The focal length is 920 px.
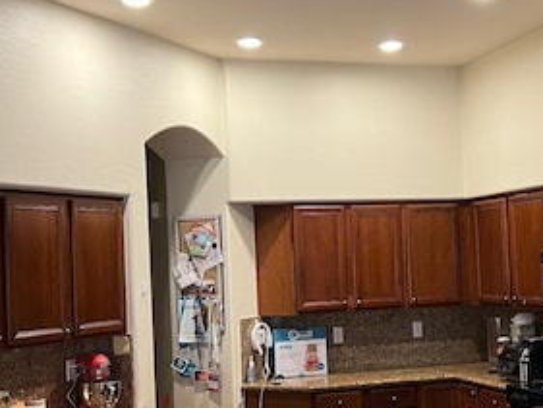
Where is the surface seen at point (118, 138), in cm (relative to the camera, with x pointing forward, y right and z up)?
(490, -80, 34)

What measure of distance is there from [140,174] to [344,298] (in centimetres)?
170

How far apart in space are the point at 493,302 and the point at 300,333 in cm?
131

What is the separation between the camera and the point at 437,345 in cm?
645

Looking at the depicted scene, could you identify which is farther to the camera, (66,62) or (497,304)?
(497,304)

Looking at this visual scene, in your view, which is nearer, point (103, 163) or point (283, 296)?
point (103, 163)

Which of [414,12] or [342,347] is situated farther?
[342,347]

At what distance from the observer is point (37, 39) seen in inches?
173

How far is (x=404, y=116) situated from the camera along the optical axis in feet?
20.3

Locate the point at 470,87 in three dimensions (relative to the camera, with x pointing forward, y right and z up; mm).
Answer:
(6172, 1346, 782)

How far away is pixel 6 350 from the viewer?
451 cm

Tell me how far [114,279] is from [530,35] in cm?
280

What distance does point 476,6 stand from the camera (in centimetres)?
476

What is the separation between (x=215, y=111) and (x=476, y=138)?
1754 millimetres

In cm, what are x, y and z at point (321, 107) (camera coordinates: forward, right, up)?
(603, 33, 63)

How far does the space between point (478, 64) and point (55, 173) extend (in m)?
3.01

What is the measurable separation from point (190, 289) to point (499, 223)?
203 cm

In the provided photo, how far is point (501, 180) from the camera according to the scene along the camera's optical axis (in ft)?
19.0

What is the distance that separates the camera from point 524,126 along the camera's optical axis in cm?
552

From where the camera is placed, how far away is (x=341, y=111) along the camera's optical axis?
6.06 m

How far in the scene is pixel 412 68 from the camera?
623cm
